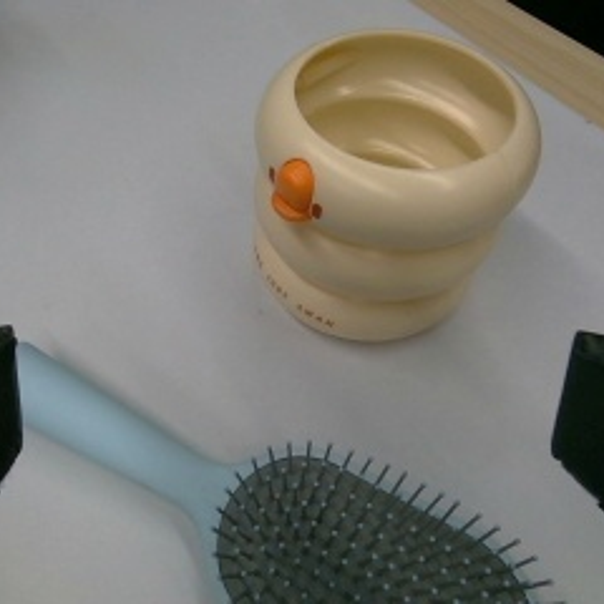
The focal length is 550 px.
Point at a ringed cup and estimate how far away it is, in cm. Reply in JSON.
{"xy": [388, 177], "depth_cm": 17.7}
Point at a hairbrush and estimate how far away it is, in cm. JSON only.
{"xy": [303, 517], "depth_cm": 18.9}
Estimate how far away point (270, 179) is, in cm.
19.7
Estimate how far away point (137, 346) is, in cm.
25.4
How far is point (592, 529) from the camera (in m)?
0.205
